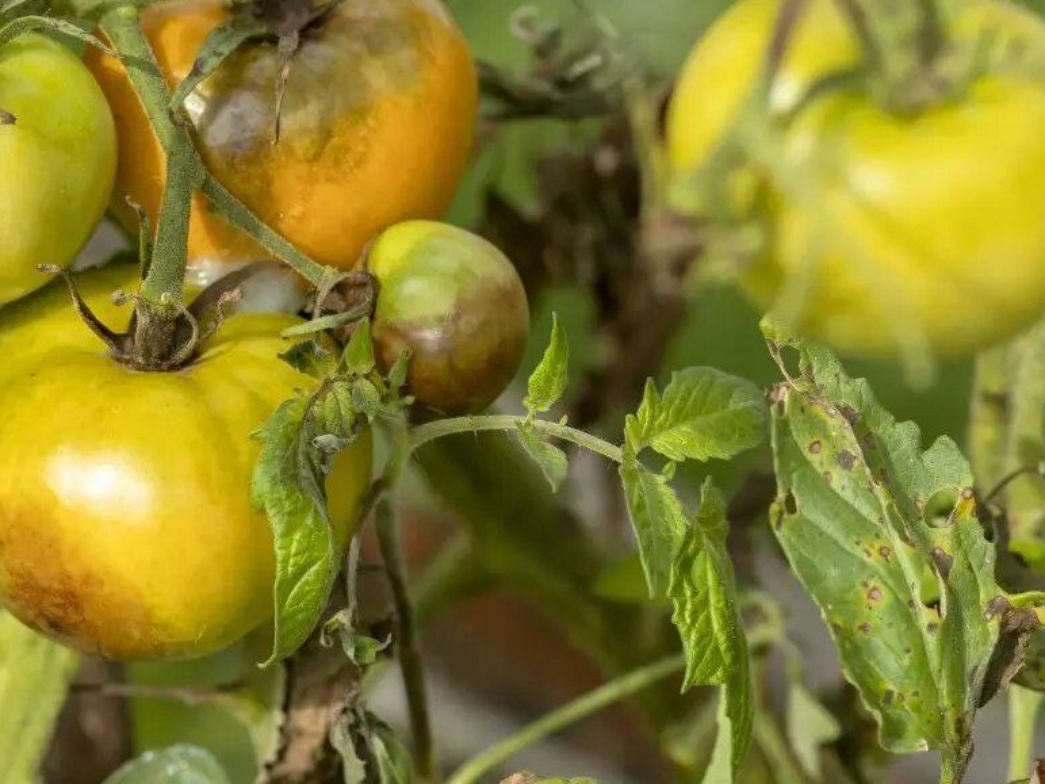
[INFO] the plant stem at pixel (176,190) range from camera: 426 millimetres
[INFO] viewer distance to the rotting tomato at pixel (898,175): 336 millimetres
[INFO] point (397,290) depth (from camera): 446 millimetres
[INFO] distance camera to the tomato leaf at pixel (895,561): 454 millimetres
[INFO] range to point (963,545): 455 millimetres
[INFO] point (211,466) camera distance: 428 millimetres
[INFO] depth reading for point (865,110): 341 millimetres
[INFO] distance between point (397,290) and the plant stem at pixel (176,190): 47 millimetres
